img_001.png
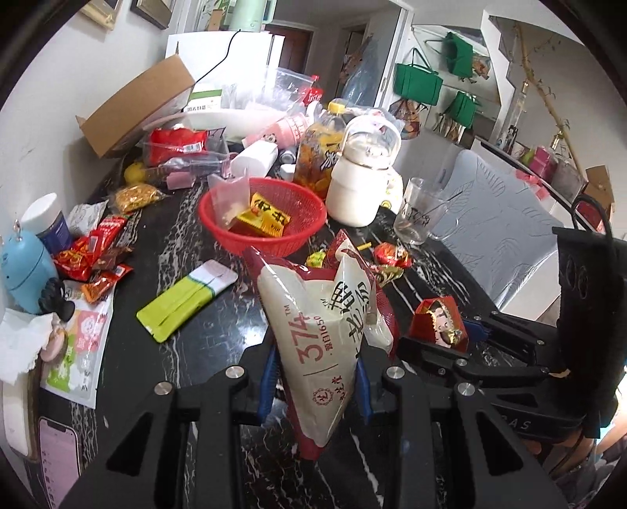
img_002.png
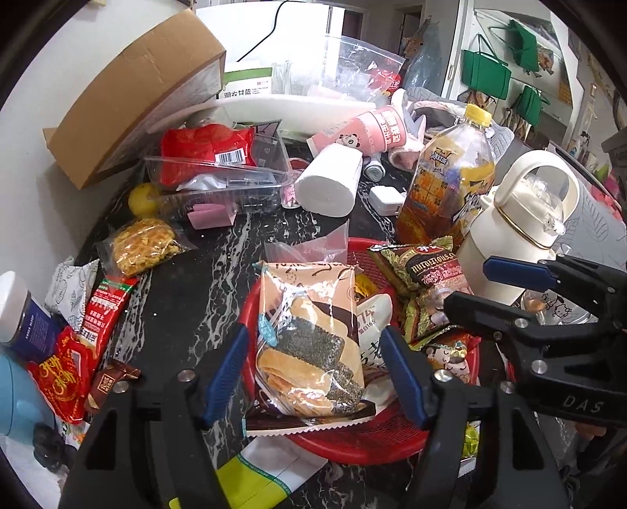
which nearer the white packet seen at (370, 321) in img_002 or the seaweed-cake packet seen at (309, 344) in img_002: the seaweed-cake packet
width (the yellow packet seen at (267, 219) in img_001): 6.1 cm
